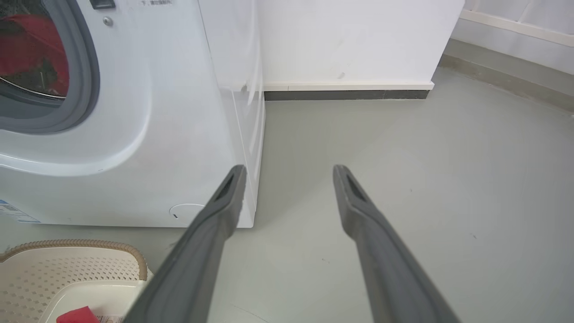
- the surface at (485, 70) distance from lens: 98.6 centimetres
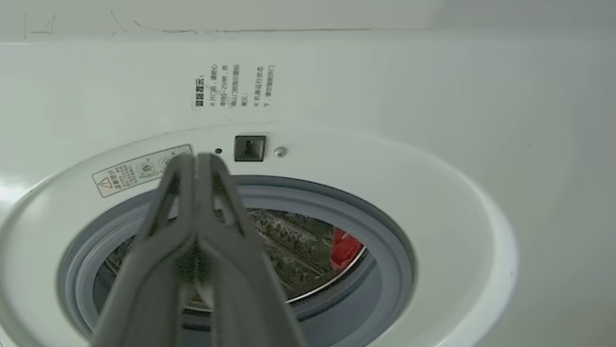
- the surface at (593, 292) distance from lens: 50.8 centimetres
